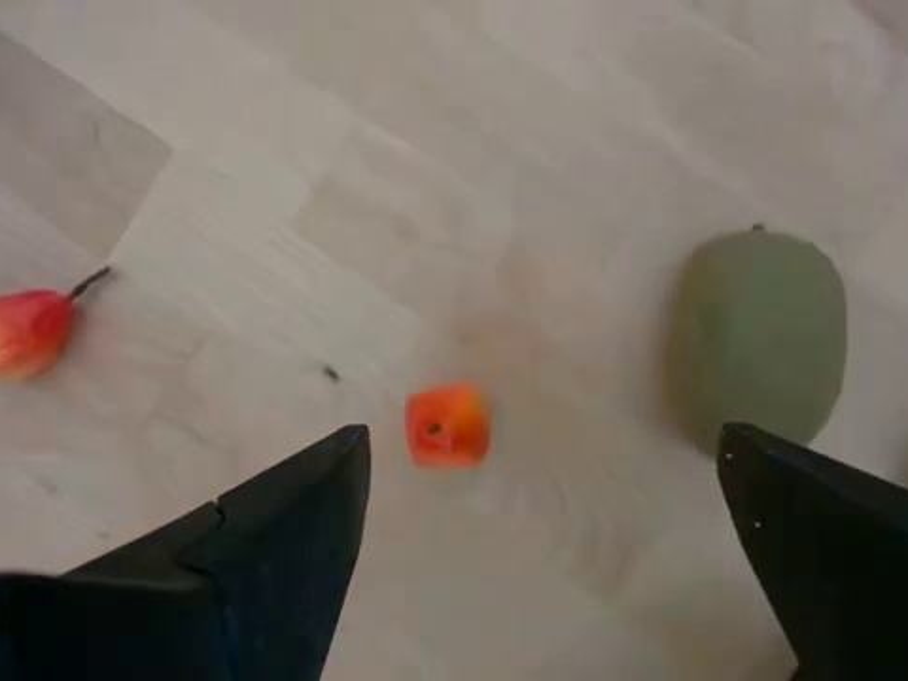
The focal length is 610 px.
The remaining forward travel before the fingers are even with the pale green oval fruit is 0.08 metres.
